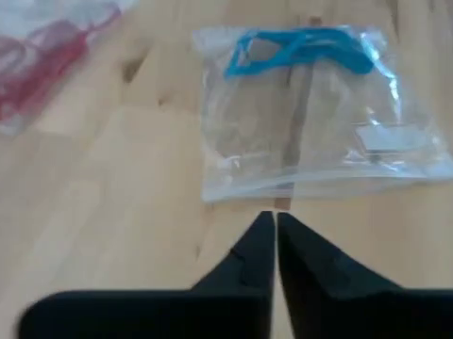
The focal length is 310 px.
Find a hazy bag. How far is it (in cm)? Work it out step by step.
Position in the image: (322, 127)
Endpoints: (201, 114), (419, 106)
Apparent span = sqrt((419 - 201)^2 + (114 - 106)^2) = 218 px
True span: about 16.4 cm
Depth = focal length * true span / apparent span = 310 * 16.4 / 218 = 23.3 cm
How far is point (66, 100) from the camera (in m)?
0.214
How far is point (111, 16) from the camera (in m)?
0.262
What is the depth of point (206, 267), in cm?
16.3
